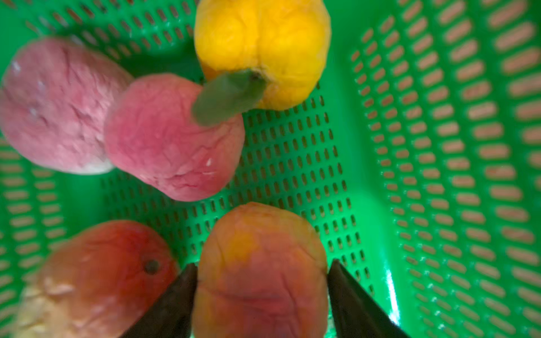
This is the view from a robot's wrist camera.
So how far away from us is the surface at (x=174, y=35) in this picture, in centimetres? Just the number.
11.9
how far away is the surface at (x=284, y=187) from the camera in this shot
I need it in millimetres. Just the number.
136
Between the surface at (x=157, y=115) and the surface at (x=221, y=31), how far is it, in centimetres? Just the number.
4.4
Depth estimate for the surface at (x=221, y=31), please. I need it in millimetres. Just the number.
82
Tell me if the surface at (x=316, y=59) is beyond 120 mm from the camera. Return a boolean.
false
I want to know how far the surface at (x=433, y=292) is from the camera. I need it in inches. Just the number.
4.7
